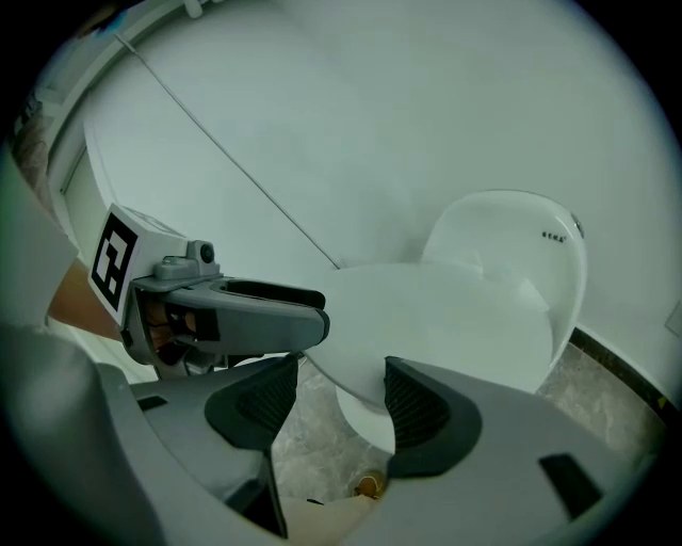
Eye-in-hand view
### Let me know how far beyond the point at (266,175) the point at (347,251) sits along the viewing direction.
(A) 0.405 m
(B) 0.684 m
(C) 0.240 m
C

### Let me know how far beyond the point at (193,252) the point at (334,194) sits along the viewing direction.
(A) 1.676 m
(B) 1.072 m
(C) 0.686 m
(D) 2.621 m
C

